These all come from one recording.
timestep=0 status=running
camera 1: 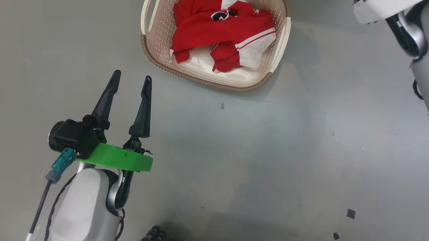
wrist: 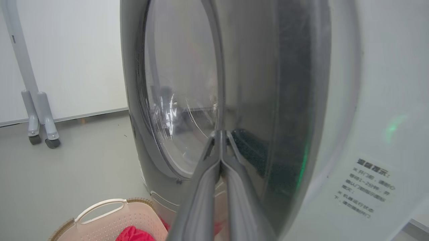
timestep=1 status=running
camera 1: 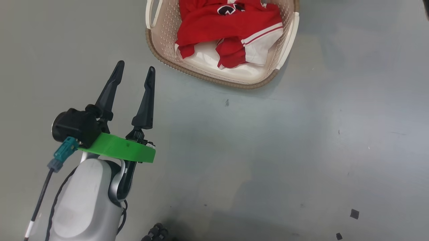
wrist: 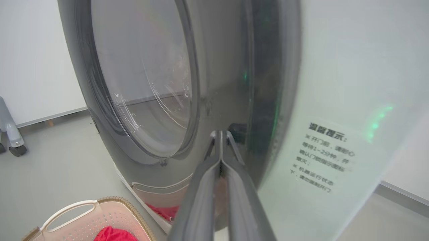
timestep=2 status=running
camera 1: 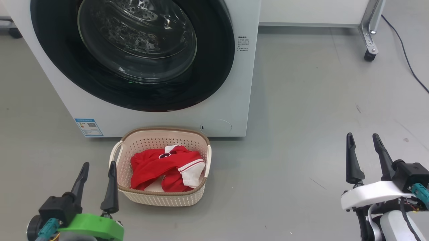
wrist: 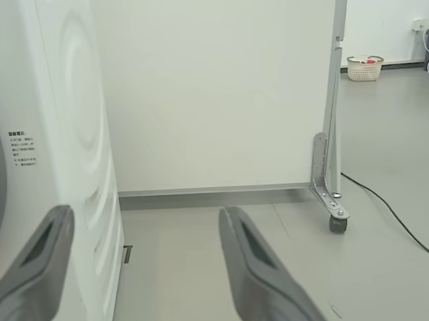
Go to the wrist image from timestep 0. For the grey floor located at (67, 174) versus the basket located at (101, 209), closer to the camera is the basket.
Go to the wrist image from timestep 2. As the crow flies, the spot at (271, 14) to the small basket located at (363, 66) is two hundred sixty-six centimetres.
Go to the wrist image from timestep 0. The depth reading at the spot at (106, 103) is one hundred one centimetres.
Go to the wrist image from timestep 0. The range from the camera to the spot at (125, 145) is ninety-two centimetres.
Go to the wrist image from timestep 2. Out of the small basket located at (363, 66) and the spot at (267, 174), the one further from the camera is the small basket located at (363, 66).
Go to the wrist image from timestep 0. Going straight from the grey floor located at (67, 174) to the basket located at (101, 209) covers forty-five centimetres.
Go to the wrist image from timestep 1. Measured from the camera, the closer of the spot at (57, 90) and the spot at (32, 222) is the spot at (32, 222).
